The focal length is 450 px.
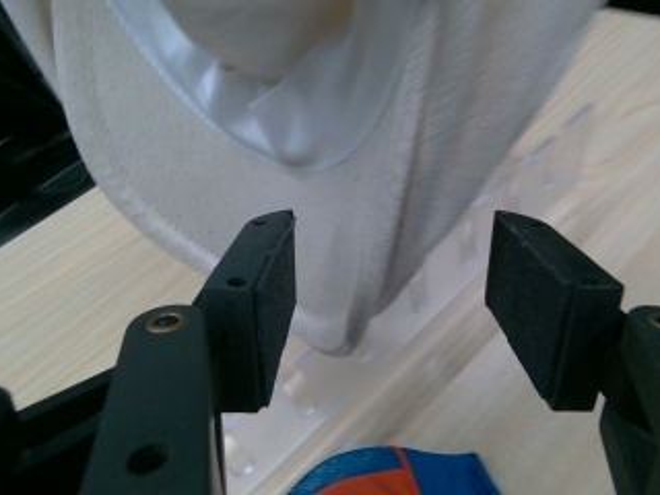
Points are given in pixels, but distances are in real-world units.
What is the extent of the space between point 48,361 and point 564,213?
368 mm

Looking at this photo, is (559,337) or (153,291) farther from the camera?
(153,291)

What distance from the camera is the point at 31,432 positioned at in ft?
0.222

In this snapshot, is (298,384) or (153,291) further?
(153,291)

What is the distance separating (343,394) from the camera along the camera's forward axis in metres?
0.251

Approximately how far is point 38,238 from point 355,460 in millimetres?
369

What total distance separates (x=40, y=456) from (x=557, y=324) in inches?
3.28

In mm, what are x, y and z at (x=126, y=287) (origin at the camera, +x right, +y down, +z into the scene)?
(-153, 31, 352)

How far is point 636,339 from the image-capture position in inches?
2.62

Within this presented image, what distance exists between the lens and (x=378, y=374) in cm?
25.2

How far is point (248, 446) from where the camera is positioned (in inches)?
9.72

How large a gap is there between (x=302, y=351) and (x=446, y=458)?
106 millimetres

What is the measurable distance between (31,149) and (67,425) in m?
1.656

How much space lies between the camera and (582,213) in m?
0.282

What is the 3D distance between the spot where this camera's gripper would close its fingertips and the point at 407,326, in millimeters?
164

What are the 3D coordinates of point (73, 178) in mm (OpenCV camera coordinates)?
(-799, -216, 1461)

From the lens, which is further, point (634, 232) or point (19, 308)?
point (19, 308)

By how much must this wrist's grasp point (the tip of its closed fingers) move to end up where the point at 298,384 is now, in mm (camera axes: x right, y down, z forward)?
(-37, 78, 151)

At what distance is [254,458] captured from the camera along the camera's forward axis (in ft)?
0.794

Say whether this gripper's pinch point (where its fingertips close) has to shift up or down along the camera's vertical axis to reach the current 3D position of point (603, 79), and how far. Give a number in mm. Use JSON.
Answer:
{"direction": "up", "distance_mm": 145}

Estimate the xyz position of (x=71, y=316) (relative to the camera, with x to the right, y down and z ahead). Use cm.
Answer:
(-19.2, 5.2, 34.8)

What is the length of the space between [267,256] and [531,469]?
0.609ft

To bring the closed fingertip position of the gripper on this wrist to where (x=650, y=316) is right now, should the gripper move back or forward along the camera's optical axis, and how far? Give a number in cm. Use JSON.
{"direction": "back", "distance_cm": 4.1}

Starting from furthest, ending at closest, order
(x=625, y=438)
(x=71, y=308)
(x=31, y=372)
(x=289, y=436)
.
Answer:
(x=71, y=308) → (x=31, y=372) → (x=289, y=436) → (x=625, y=438)

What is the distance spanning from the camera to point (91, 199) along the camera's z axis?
1.457ft

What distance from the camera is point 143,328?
7.4 centimetres

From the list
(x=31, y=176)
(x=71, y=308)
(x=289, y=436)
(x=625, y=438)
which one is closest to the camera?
(x=625, y=438)
